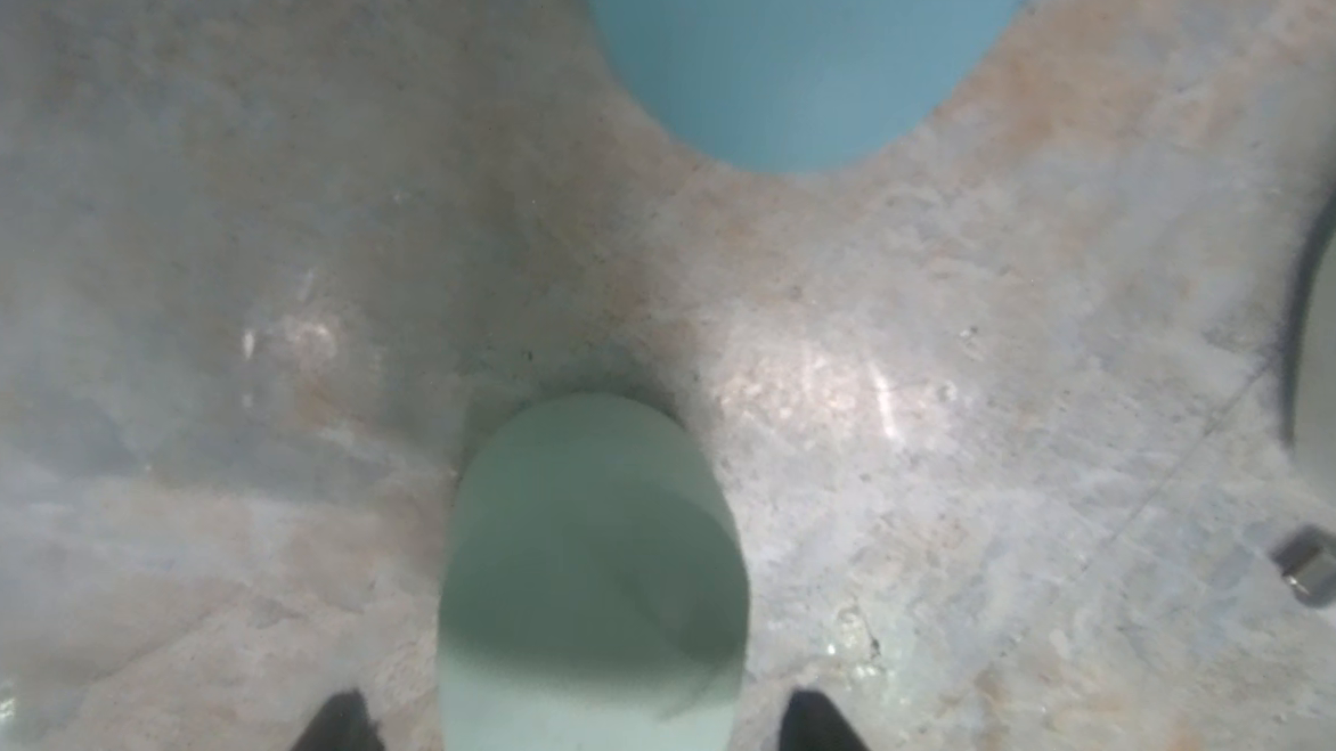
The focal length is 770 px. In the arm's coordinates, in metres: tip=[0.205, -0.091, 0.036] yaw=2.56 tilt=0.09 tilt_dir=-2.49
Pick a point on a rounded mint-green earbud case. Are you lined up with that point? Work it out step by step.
Rounded mint-green earbud case: at (589, 618)
Going straight down, the gripper lands at: (573, 703)
Error right in the image ≈ 0.003 m
Error up in the image ≈ 0.012 m
Image right, in the arm's axes = (cos(yaw), sin(yaw)) = (cos(2.56), sin(2.56)) = (-0.836, 0.549)
Image up, in the arm's axes = (-sin(yaw), cos(yaw)) = (-0.549, -0.836)
Move = error right × image right + error up × image up = 0.003 × (-0.836, 0.549) + 0.012 × (-0.549, -0.836) = (-0.009, -0.008) m
Target = tip + move = (0.205, -0.091) + (-0.009, -0.008) = (0.196, -0.099) m
Length of the move = √((-0.009)² + (-0.008)²) = 0.012 m
Lined up (within 0.02 m)? 0.012 < 0.02, so yes
